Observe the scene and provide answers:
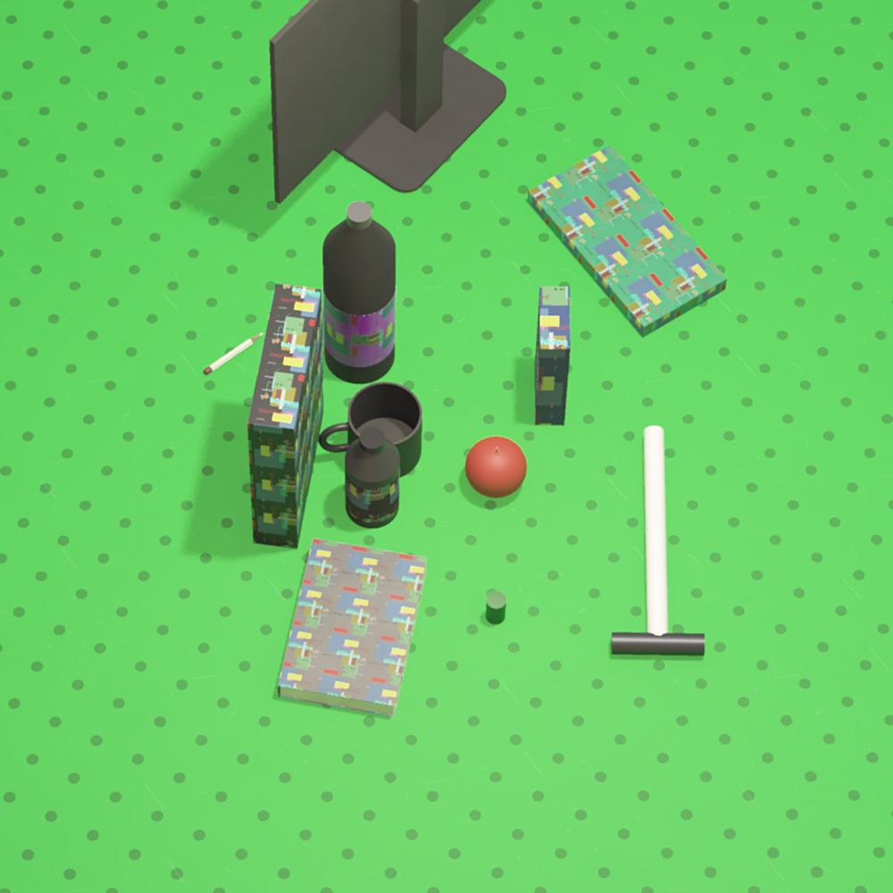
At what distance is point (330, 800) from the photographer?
4682 millimetres

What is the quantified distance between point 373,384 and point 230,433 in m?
0.194

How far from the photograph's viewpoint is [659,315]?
5.009 metres

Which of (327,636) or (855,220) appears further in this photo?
(855,220)

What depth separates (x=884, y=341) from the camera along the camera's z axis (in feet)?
16.485

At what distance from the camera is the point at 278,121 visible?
4856 mm

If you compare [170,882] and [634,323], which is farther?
[634,323]

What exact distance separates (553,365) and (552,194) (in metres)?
0.347

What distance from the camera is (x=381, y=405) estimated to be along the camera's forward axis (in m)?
4.926

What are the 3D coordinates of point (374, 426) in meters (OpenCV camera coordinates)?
(-0.088, -0.025, 4.943)

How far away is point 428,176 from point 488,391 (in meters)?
0.326

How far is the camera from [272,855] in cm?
464.5

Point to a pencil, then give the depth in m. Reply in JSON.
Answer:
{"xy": [230, 354], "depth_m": 4.990}

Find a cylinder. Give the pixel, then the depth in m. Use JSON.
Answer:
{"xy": [496, 607], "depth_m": 4.773}

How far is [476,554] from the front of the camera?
4856 mm

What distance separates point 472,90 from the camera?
520.3 cm

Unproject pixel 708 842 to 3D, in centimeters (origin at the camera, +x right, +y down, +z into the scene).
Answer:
(30.3, 45.8, 466.2)

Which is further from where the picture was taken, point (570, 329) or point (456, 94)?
point (456, 94)

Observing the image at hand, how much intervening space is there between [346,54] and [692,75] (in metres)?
0.546
